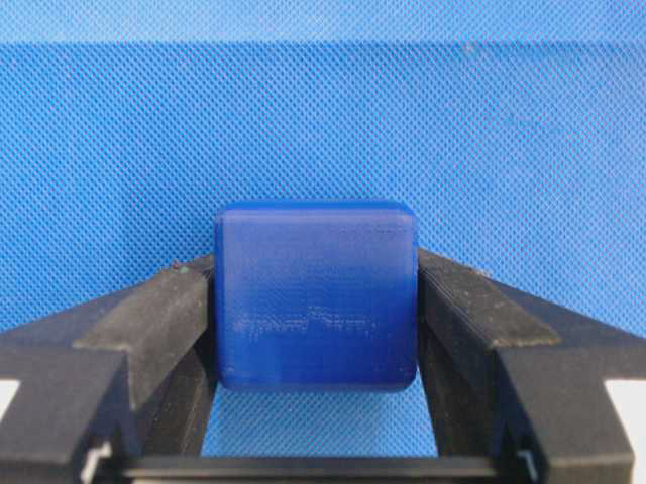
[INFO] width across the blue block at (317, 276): 4.0 cm
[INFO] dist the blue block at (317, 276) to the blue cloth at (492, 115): 6.9 cm
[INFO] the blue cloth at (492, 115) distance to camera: 16.3 cm
